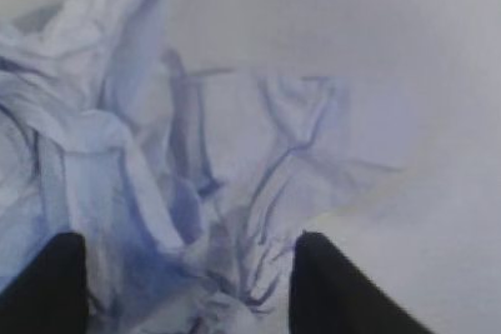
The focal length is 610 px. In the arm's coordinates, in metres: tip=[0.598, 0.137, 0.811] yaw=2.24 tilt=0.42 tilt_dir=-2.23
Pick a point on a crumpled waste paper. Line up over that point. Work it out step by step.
Crumpled waste paper: at (141, 150)
Going straight down, the gripper lands at: (191, 271)
Offset right in the image ≈ -0.011 m
Offset up in the image ≈ 0.024 m
Image right, in the arm's axes = (cos(yaw), sin(yaw)) = (cos(2.24), sin(2.24)) = (-0.620, 0.784)
Image up, in the arm's axes = (-sin(yaw), cos(yaw)) = (-0.784, -0.620)
Move = offset right × image right + offset up × image up = -0.011 × (-0.620, 0.784) + 0.024 × (-0.784, -0.620) = (-0.012, -0.024) m
New position = tip + move = (0.598, 0.137) + (-0.012, -0.024) = (0.586, 0.113) m
Length of the move = √((-0.012)² + (-0.024)²) = 0.027 m
Lined up before moving (within 0.02 m)? 0.027 ≥ 0.02, so no
